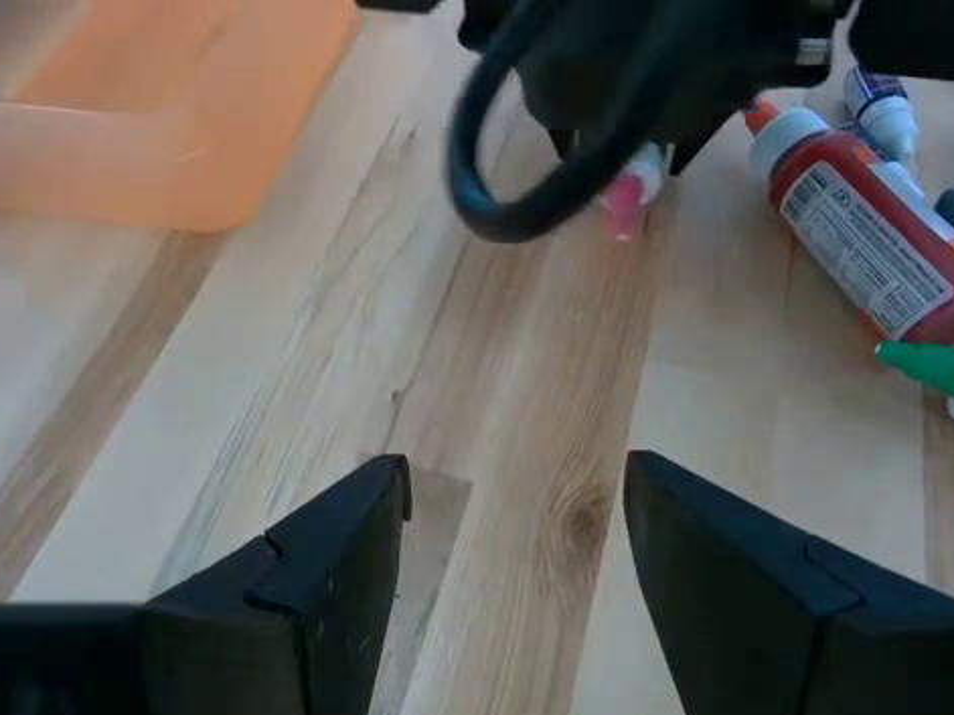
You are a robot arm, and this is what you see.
To back off from the bottle seen at [910, 272], should the gripper head left or right in the camera's view? -> left
Would a rule saying the gripper must be to the left of the bottle seen at [910, 272], in the camera's view, be satisfied? -> yes
To tow the translucent orange tray seen at [140, 138] further from the centre of the photo, which side of it should the rope be tied to, left or right? -> left
